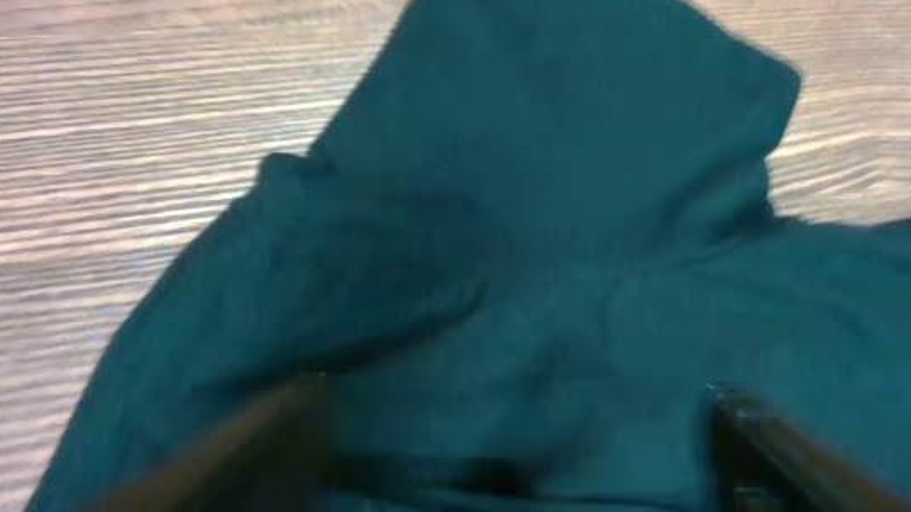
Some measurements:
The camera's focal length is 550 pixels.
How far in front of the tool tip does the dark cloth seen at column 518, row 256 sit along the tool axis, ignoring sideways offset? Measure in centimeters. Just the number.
9.9
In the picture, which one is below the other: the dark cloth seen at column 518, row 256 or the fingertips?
The fingertips
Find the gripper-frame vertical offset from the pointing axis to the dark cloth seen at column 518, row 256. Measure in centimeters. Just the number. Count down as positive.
3.0
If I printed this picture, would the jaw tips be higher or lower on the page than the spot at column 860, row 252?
Lower
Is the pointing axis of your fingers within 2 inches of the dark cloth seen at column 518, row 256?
Yep
